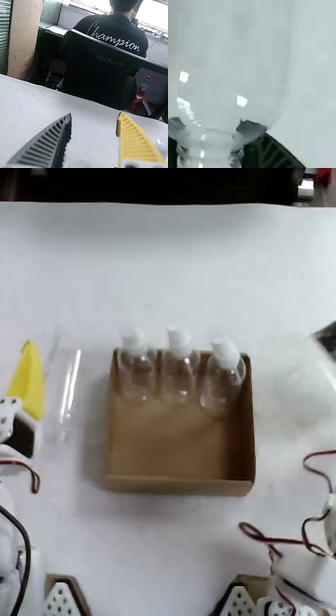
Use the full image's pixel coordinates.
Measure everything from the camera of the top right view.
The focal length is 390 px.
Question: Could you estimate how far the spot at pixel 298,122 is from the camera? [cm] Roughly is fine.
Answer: 18 centimeters.

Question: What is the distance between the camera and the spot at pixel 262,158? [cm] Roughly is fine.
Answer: 12 centimeters.

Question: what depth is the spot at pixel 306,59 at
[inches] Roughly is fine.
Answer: 7 inches.

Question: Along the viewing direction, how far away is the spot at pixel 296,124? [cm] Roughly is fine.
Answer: 18 centimeters.

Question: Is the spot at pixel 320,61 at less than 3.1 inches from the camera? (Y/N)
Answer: N.

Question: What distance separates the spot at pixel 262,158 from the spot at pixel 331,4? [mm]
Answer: 86 millimeters.

